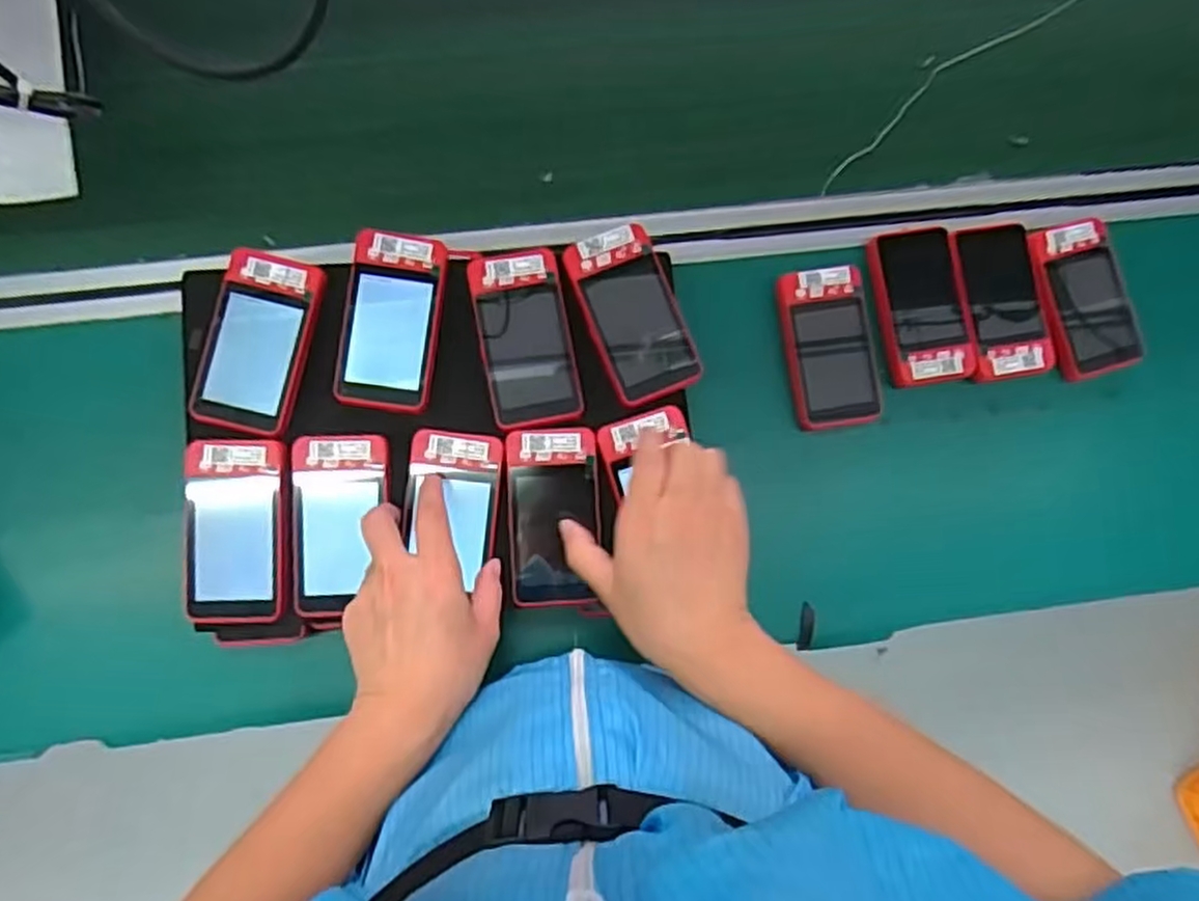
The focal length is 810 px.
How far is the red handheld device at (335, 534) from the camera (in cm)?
54.1
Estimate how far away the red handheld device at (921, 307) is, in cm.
61.9
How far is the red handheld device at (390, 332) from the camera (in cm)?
54.8
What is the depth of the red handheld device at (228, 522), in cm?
53.8
